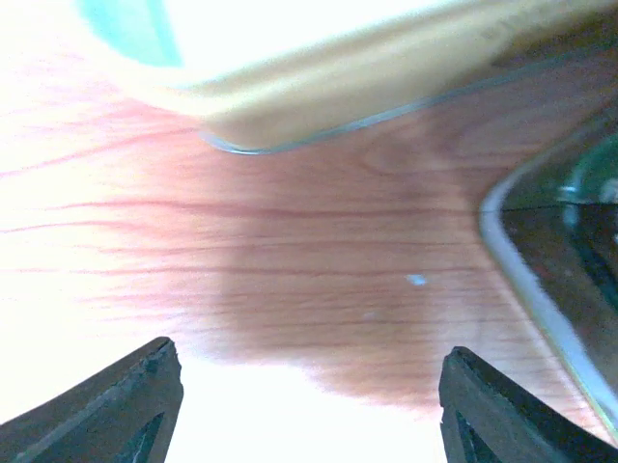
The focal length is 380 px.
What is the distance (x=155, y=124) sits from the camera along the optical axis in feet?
0.38

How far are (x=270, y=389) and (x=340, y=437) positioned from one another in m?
0.03

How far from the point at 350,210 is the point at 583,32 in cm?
7.8

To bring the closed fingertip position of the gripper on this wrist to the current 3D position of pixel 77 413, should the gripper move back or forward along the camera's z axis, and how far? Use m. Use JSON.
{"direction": "back", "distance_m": 0.040}

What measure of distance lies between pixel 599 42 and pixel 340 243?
0.304 feet

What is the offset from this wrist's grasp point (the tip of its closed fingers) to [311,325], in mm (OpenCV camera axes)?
(-1, -4, 19)

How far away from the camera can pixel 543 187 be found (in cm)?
10.8

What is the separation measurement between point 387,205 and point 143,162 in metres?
0.08

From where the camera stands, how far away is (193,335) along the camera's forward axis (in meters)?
0.12

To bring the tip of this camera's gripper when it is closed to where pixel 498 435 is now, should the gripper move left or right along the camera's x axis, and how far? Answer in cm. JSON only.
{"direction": "right", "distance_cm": 3.2}

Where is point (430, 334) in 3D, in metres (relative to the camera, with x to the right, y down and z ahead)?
(0.036, 0.031, 0.112)

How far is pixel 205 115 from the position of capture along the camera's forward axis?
70 millimetres

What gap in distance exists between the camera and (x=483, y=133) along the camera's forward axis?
0.11 m

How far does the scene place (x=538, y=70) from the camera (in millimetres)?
108

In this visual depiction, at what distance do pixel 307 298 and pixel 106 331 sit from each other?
6.5 cm

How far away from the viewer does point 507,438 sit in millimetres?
63

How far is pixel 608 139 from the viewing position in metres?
0.11

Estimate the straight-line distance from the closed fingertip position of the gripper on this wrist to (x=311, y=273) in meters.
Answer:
0.03

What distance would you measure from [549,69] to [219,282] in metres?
0.12

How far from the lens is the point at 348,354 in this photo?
11.4 cm

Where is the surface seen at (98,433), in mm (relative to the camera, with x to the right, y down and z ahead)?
(-34, 33, 61)

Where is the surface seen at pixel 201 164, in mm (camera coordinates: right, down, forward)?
(-33, -20, 116)
